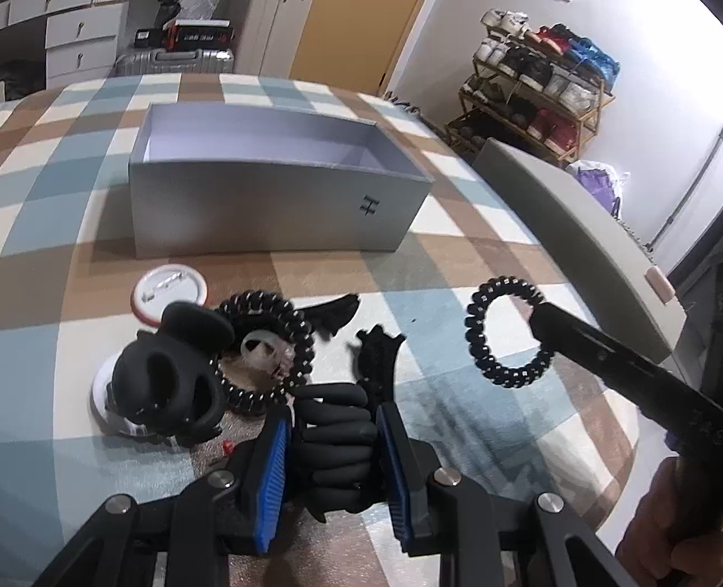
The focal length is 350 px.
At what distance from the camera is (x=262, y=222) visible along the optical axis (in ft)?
0.630

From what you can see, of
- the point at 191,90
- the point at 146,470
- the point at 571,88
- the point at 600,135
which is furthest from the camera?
the point at 600,135

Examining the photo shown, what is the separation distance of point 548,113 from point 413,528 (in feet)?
5.275

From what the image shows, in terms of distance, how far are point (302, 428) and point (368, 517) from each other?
6.2 centimetres

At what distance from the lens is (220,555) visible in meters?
0.049

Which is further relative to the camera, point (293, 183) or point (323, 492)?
point (293, 183)

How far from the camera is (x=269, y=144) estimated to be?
24.9 centimetres

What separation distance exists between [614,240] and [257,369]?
55.9 cm

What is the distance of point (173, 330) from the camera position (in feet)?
0.378

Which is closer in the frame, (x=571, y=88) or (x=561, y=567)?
(x=561, y=567)

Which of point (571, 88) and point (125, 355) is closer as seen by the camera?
point (125, 355)

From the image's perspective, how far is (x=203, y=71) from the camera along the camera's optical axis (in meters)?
1.037

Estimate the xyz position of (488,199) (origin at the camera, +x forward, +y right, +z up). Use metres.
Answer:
(0.426, 0.169, 0.127)

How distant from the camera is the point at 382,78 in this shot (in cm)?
217.9

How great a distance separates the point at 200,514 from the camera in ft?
0.183

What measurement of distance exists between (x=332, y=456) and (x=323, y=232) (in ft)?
0.492

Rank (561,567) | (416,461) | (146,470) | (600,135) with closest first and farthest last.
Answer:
(561,567), (416,461), (146,470), (600,135)

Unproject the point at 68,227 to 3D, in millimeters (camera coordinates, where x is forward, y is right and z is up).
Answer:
(166, -192, 51)

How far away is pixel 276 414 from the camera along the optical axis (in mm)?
102

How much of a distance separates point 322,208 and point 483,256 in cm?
17.7

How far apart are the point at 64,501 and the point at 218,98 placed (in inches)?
18.23

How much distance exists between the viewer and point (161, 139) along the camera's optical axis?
20.4 cm

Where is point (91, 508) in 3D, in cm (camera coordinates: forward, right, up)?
(8.4, -10.4, -8.1)
